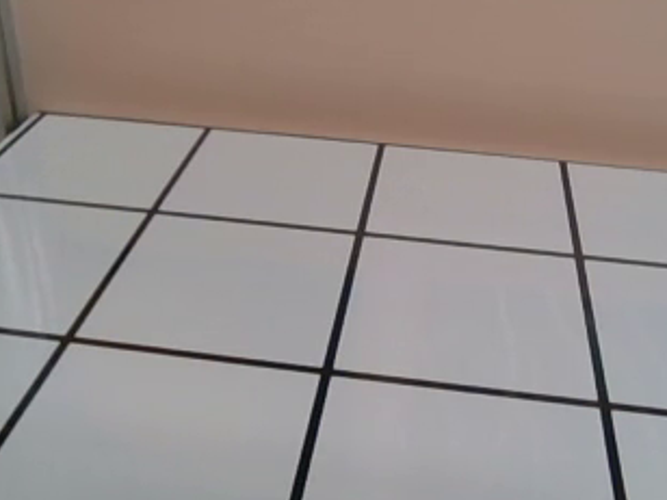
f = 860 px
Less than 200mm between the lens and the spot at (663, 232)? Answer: No
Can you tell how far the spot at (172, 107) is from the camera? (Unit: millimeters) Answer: The spot at (172, 107) sits about 519mm away.
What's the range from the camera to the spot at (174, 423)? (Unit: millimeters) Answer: Estimated at 290mm.
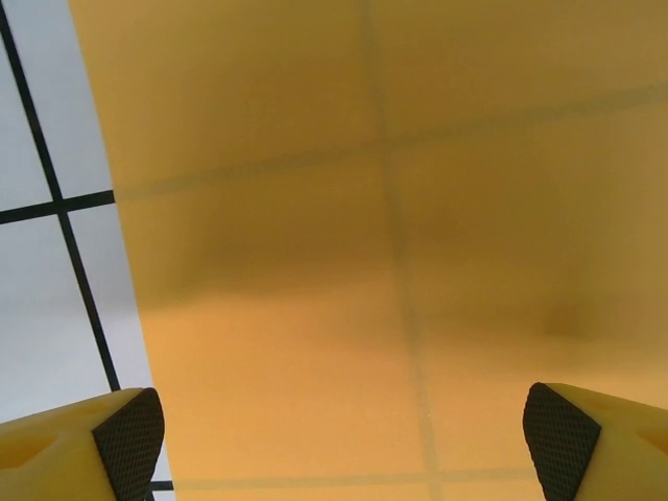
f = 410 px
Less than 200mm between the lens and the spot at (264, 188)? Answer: Yes
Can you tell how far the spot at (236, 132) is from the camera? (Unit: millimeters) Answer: The spot at (236, 132) sits about 112mm away.
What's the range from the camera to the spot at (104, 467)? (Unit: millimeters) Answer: Estimated at 73mm.
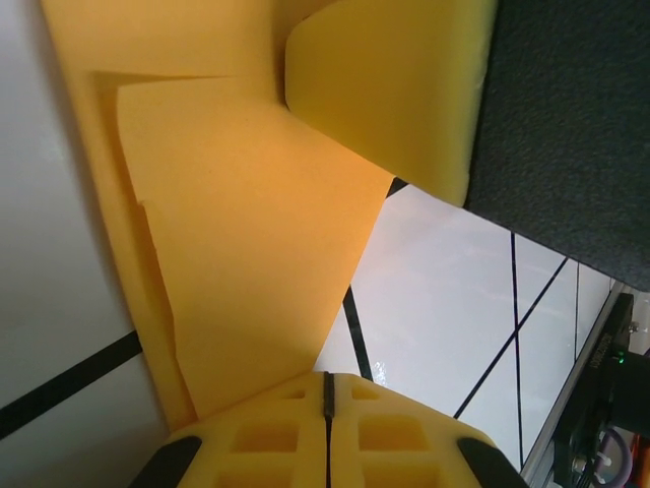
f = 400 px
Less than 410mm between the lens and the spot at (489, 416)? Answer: Yes
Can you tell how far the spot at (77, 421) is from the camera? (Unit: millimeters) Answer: The spot at (77, 421) sits about 61mm away.
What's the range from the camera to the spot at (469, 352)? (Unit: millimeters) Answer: Estimated at 158mm.
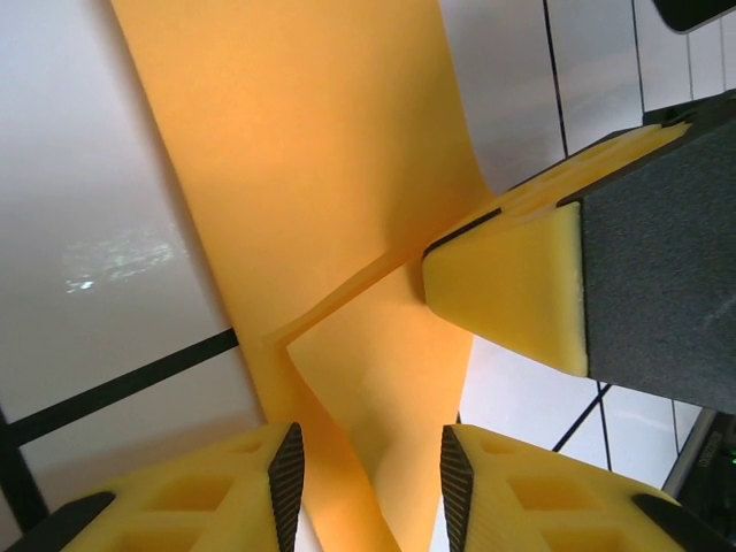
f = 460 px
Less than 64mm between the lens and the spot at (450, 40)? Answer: No
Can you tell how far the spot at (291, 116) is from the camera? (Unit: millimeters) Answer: The spot at (291, 116) sits about 101mm away.
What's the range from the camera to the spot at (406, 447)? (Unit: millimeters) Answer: Estimated at 123mm.
